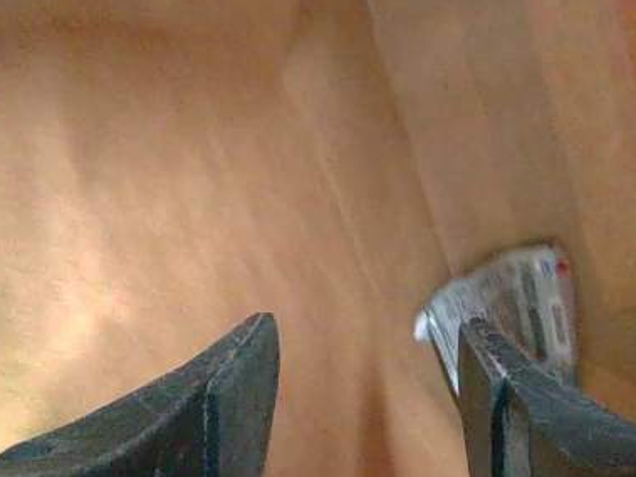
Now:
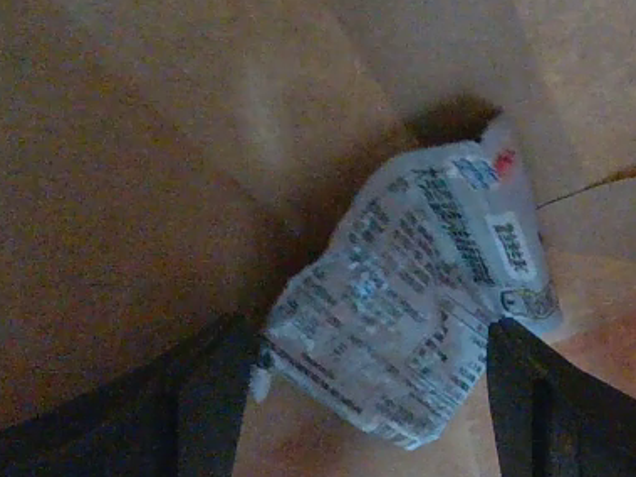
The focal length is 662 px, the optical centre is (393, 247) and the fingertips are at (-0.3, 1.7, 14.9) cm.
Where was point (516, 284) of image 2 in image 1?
[558, 358]
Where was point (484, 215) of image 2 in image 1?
[547, 297]
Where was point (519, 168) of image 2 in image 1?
[569, 277]
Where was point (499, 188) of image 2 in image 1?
[556, 279]
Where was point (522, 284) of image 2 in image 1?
[562, 358]
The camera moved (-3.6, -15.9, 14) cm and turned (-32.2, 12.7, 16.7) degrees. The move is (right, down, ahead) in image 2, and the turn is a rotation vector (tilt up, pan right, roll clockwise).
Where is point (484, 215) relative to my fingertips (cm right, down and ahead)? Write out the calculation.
Match in image 1: (547, 297)
Lens distortion: small
With the camera's turn undone = (547, 297) rotated by (32.2, -12.7, -16.7) degrees = (355, -127)
Parallax in y = -127 − 215 = -342 px
Pixels from centre = -127 − 247 = -374 px
Depth = (focal length × move down − pixels from centre × move ahead) / parallax = (662 × (-15.9) − (-374) × 14) / (-342) = (-10525.8 − (-5236)) / (-342) = -5289.8 / (-342) = 15.5 cm
Right of the camera = (x − centre x) × depth / focal length = (484 − 393) × 15.5 / 662 = 2.1 cm
Down from the camera = (y − centre y) × depth / focal length = (215 − 247) × 15.5 / 662 = -0.7 cm
Offset = (right, down, depth) − fingertips = (2.1, -0.7, 15.5) − (-0.3, 1.7, 14.9) = (2.4, -2.4, 0.6) cm
Between the fingers? no
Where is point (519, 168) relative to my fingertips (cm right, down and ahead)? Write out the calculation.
Match in image 1: (569, 277)
Lens distortion: small
With the camera's turn undone = (569, 277) rotated by (32.2, -12.7, -16.7) degrees = (373, -159)
Parallax in y = -159 − 168 = -327 px
Pixels from centre = -159 − 247 = -406 px
Depth = (focal length × move down − pixels from centre × move ahead) / parallax = (662 × (-15.9) − (-406) × 14) / (-327) = (-10525.8 − (-5684)) / (-327) = -4841.8 / (-327) = 14.8 cm
Right of the camera = (x − centre x) × depth / focal length = (519 − 393) × 14.8 / 662 = 2.8 cm
Down from the camera = (y − centre y) × depth / focal length = (168 − 247) × 14.8 / 662 = -1.8 cm
Offset = (right, down, depth) − fingertips = (2.8, -1.8, 14.8) − (-0.3, 1.7, 14.9) = (3.1, -3.5, -0.1) cm
Between the fingers? no
